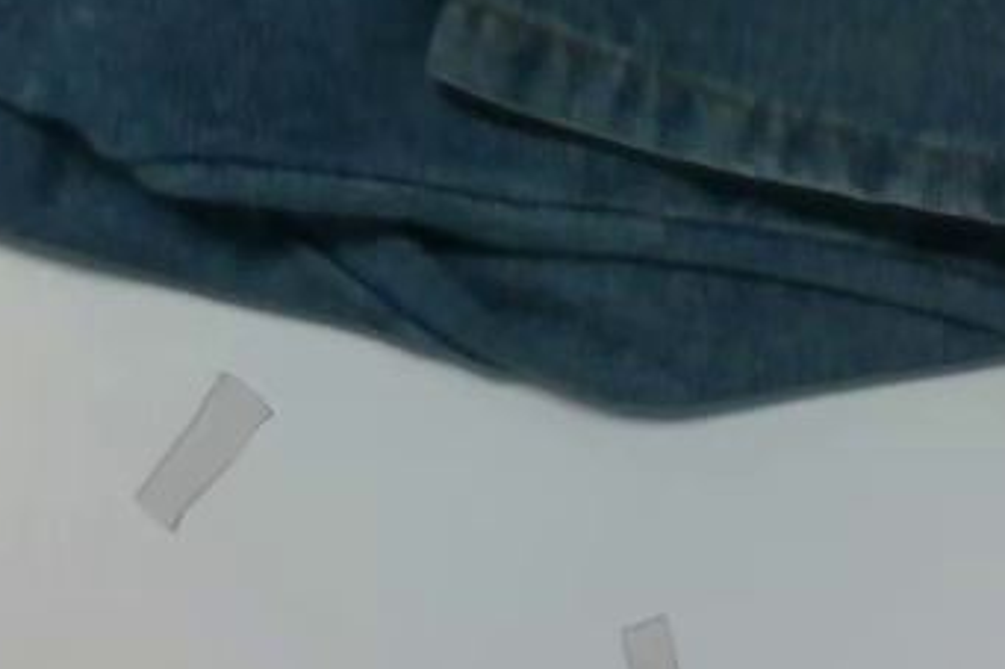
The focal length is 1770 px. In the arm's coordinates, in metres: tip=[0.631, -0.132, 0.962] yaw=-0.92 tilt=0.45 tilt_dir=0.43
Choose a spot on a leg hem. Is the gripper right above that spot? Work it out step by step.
Leg hem: pixel (803, 151)
Spot straight below the gripper: (458, 391)
Offset right in the picture ≈ 0.063 m
Offset up in the picture ≈ 0.044 m
Picture right, in the arm's axes = (cos(yaw), sin(yaw)) = (cos(-0.92), sin(-0.92)) = (0.606, -0.796)
Picture up, in the arm's axes = (-sin(yaw), cos(yaw)) = (0.796, 0.606)
Move = offset right * picture right + offset up * picture up = 0.063 * (0.606, -0.796) + 0.044 * (0.796, 0.606) = (0.073, -0.023) m
Target = tip + move = (0.631, -0.132) + (0.073, -0.023) = (0.704, -0.155) m
Distance to move = sqrt(0.073^2 + (-0.023)^2) = 0.077 m
Lined up (within 0.02 m)? 0.077 >= 0.02, so no
